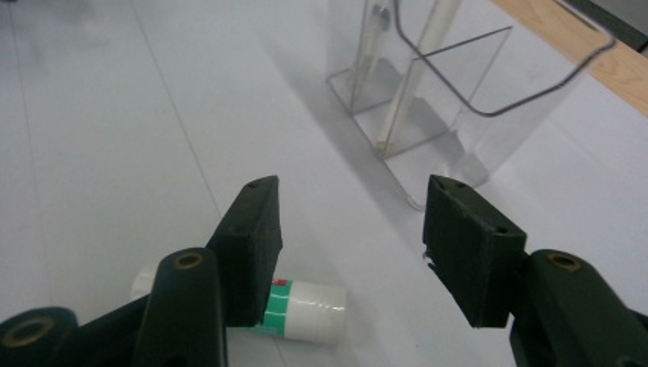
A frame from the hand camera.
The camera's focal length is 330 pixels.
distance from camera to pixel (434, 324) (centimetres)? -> 16.4 centimetres
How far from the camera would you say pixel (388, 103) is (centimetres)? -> 17.8 centimetres
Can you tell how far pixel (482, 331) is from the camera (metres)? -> 0.163 metres
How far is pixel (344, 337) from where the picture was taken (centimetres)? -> 16.0 centimetres
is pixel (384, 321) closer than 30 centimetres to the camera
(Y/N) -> Y
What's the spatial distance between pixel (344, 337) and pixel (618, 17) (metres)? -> 1.667 metres
